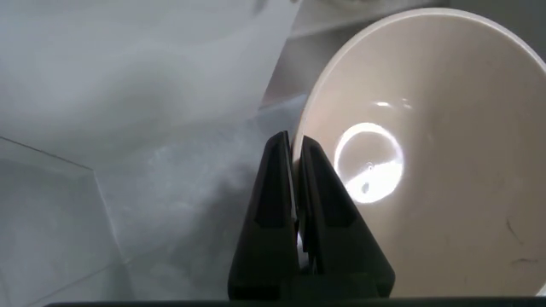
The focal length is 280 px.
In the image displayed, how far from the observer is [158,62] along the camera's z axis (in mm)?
297

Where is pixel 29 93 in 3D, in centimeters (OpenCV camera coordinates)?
(-22.7, -5.9, 25.7)

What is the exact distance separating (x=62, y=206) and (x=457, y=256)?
0.59 meters

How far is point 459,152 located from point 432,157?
0.56 inches

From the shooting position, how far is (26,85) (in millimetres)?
244

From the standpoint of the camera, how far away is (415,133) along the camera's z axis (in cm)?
17.0

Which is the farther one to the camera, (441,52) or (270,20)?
(270,20)

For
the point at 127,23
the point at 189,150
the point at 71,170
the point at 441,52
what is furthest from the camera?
the point at 189,150

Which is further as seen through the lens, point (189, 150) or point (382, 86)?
point (189, 150)

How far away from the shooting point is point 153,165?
71.5 cm

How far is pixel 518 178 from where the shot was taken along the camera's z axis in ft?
0.49

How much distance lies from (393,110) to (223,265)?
675mm

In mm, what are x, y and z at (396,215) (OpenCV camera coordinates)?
(75, 36, 170)

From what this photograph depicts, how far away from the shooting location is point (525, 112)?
143 millimetres

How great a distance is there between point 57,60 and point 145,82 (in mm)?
98

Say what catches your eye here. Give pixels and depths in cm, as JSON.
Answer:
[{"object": "large bowl", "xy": [426, 153], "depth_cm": 17.2}]

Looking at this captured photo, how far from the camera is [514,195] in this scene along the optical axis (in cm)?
15.0

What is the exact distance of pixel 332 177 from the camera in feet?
0.30
